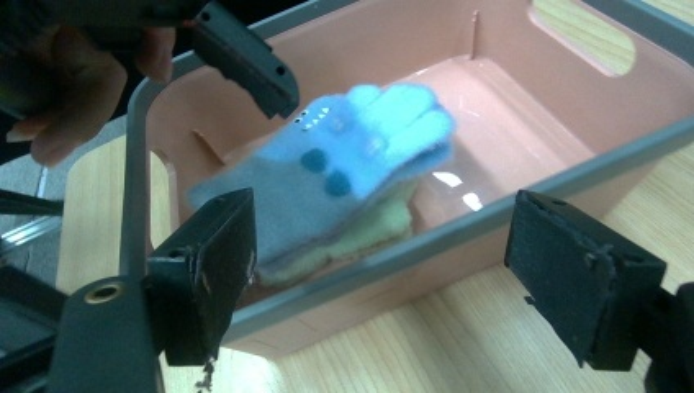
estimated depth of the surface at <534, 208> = 3.3 inches
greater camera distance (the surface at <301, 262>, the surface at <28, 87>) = the surface at <301, 262>
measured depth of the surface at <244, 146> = 11.7 inches
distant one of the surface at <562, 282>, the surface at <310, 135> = the surface at <310, 135>
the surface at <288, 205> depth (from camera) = 6.7 inches
